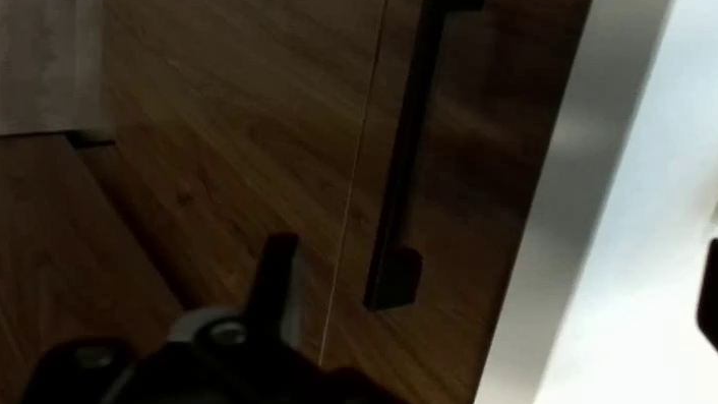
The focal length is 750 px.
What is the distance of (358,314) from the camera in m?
0.52

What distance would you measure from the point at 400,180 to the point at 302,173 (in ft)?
0.53

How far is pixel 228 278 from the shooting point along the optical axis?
70.0 centimetres

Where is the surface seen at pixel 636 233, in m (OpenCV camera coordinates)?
(0.131, 0.015, 0.354)

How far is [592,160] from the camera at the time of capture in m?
0.33

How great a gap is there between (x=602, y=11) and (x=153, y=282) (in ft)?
1.69

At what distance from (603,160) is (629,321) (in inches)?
4.22

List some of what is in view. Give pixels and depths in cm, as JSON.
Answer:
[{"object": "drawer", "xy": [485, 120], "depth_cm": 39.3}]

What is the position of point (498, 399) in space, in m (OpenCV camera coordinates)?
(0.074, 0.104, 0.398)

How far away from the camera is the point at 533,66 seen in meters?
0.36

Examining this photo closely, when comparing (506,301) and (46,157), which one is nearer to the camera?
(506,301)

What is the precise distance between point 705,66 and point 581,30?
55mm

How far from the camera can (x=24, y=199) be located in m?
0.80

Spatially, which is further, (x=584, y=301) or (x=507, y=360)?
(x=507, y=360)

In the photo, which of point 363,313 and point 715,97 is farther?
point 363,313

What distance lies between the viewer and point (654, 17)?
29.9 cm

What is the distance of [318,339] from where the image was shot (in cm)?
57.0

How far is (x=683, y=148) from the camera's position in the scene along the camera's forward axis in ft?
1.12
